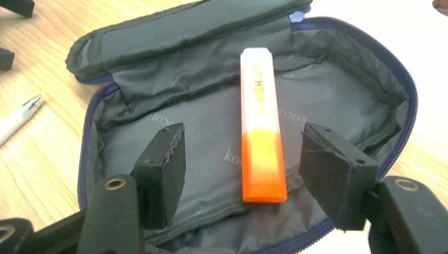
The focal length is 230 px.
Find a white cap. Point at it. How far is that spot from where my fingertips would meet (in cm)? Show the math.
Where the fingertips would meet: pixel (241, 140), depth: about 11.2 cm
White cap: pixel (261, 124), depth: about 14.4 cm
Forward = object depth - fingertip depth = 14.4 - 11.2 = 3.2 cm
Right of the fingertips: about 1.5 cm
Down from the fingertips: about -0.8 cm
Distance = sqrt(forward^2 + right^2 + down^2) = sqrt(3.2^2 + 1.5^2 + (-0.8)^2) = 3.6 cm
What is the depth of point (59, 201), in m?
0.152
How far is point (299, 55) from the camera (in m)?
0.205
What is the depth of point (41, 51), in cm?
24.1
